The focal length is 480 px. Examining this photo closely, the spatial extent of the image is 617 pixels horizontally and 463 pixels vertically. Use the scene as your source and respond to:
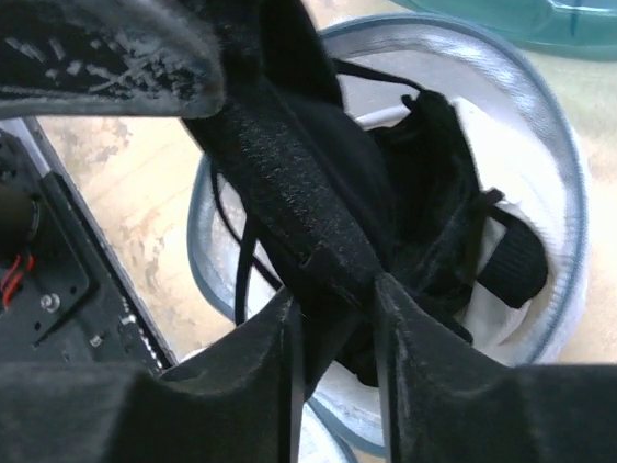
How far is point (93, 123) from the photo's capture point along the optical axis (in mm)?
431

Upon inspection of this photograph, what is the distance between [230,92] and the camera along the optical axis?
0.276ft

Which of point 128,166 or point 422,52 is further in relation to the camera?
point 128,166

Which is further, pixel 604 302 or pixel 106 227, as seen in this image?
pixel 106 227

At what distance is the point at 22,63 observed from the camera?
0.066 metres

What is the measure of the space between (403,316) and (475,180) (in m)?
0.075

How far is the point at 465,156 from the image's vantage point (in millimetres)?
160

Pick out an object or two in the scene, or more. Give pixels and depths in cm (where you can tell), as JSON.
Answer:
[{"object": "black bra", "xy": [399, 171]}, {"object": "laundry bag", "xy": [558, 160], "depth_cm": 13.8}]

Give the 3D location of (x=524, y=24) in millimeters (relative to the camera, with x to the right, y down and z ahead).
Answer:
(103, -98, 218)

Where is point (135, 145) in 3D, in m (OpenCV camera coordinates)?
(-0.142, -0.071, 0.404)

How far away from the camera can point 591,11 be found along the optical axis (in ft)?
0.638

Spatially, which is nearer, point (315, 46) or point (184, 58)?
point (184, 58)

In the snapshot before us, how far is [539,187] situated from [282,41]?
9.7cm

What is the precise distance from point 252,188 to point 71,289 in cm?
32.6

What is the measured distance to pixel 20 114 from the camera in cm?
7.4

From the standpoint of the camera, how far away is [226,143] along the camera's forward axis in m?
0.089

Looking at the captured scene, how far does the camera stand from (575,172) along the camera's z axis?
0.133 m
